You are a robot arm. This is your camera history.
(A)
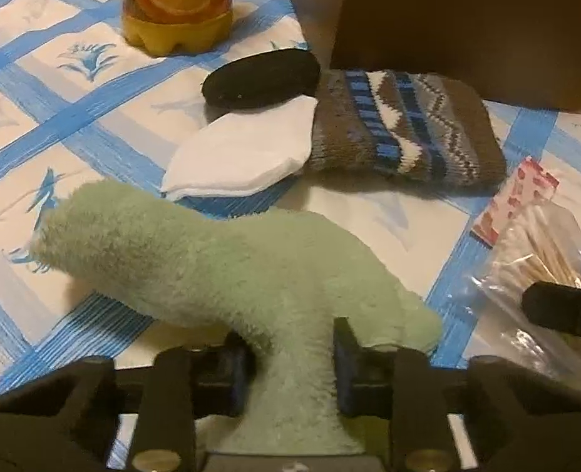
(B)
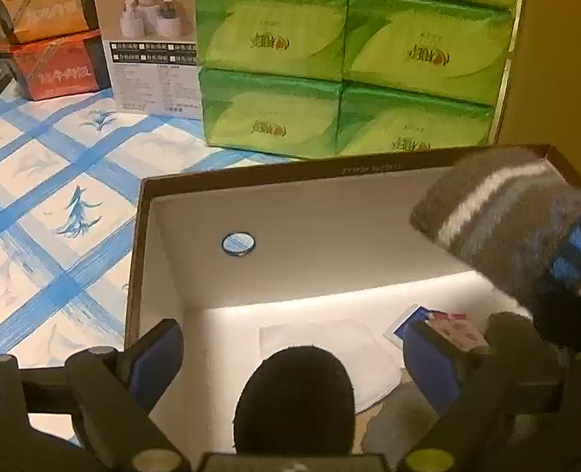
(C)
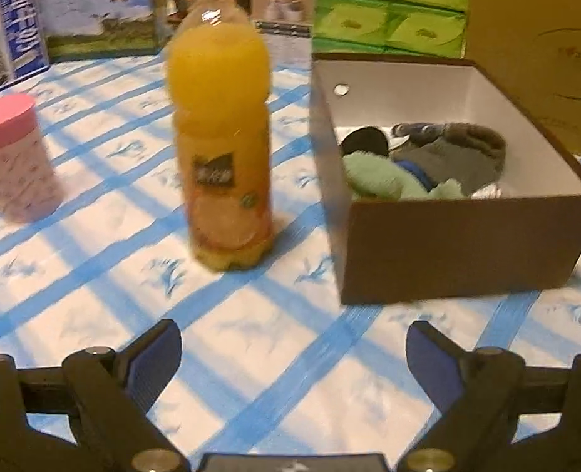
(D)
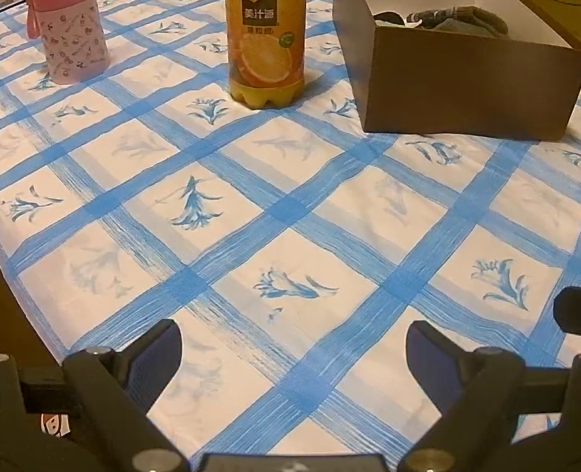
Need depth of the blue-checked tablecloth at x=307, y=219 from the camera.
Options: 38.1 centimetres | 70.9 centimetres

38.1 centimetres

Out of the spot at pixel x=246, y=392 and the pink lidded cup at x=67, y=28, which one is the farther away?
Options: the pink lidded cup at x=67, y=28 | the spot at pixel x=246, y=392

the pink lidded cup at x=67, y=28

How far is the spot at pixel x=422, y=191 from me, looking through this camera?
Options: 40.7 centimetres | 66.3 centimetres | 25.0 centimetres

40.7 centimetres

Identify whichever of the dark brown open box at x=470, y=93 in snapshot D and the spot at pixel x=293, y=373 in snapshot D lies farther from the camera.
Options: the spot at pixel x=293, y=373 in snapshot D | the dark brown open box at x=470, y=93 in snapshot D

the dark brown open box at x=470, y=93 in snapshot D

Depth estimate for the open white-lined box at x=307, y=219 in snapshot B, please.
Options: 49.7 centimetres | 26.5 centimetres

26.5 centimetres

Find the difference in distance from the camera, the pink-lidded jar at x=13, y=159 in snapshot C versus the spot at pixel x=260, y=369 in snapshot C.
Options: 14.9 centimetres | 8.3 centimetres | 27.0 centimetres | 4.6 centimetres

8.3 centimetres

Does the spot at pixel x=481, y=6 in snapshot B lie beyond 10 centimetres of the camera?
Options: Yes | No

Yes

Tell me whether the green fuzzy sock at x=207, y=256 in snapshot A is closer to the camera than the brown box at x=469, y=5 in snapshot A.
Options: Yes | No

Yes

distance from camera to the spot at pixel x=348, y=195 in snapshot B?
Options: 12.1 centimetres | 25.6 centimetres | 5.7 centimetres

25.6 centimetres

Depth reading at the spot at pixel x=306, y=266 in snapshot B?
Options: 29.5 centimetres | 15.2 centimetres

29.5 centimetres

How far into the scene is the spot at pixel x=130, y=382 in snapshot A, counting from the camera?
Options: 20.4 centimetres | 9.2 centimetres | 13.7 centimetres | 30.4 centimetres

9.2 centimetres

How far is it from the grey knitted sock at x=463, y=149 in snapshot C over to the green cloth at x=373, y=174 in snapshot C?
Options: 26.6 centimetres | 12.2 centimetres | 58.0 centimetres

12.2 centimetres

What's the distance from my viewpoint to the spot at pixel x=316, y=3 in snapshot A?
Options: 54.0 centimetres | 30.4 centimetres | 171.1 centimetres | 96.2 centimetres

30.4 centimetres

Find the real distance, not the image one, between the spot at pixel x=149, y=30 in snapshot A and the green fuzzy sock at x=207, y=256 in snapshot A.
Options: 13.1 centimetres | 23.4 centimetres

23.4 centimetres

